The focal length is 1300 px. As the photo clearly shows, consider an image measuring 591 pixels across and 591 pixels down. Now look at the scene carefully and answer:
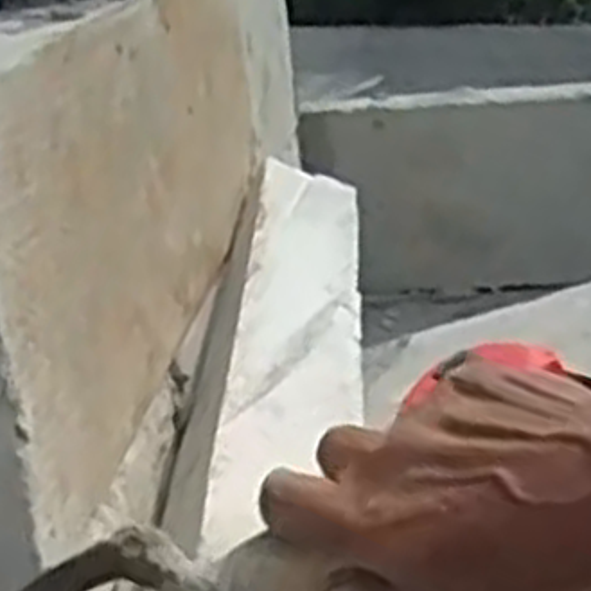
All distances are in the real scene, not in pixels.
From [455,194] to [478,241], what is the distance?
0.181 feet

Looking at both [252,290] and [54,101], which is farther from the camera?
[252,290]

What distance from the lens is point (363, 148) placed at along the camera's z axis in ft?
4.408

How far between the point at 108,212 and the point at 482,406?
24.7 centimetres

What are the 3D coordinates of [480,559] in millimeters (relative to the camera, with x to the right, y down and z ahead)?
(59, 85, 426)

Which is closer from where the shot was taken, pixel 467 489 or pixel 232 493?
pixel 467 489

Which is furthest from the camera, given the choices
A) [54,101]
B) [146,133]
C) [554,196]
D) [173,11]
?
[554,196]

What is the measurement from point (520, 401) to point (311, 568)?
9.1cm

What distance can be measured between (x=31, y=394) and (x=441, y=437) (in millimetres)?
162

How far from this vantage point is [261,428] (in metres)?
0.644

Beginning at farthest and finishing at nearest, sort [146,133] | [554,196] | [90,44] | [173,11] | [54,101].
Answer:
[554,196]
[173,11]
[146,133]
[90,44]
[54,101]

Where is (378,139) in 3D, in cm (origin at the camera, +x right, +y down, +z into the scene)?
(8.5, -16.2, 133.6)

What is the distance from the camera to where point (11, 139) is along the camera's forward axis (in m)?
0.494

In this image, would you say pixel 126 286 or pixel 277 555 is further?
pixel 126 286

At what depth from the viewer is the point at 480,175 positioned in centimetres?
132.6

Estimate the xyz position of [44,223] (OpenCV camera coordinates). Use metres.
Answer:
(-0.103, -0.029, 0.527)

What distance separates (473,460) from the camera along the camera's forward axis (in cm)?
42.7

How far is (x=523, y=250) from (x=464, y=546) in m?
0.945

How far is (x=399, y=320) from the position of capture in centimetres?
137.9

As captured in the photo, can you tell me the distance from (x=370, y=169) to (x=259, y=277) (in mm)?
587

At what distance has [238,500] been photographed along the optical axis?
0.589m

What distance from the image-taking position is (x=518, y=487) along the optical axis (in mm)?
418

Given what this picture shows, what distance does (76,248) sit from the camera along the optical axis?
571mm
